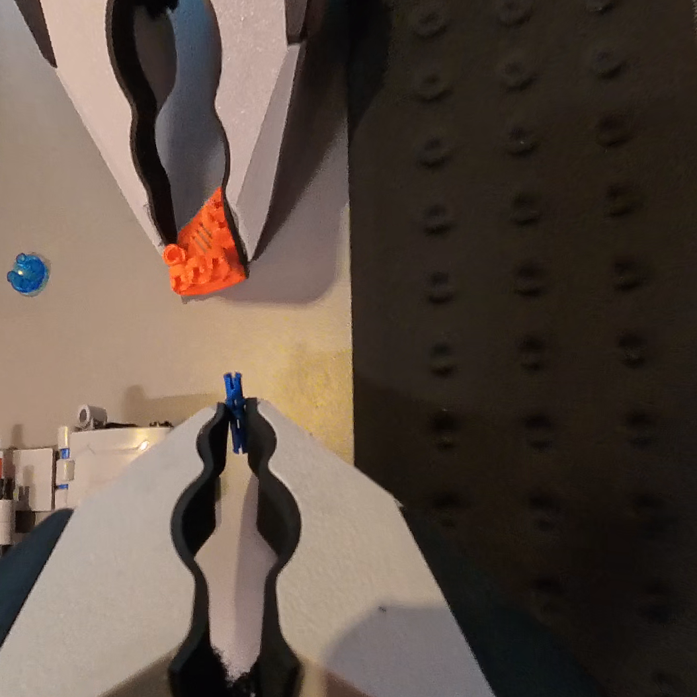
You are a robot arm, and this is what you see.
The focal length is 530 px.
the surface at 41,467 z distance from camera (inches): 7
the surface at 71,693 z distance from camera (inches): 2
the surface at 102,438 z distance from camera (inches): 6
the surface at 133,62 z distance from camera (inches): 7
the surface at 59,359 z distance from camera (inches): 8
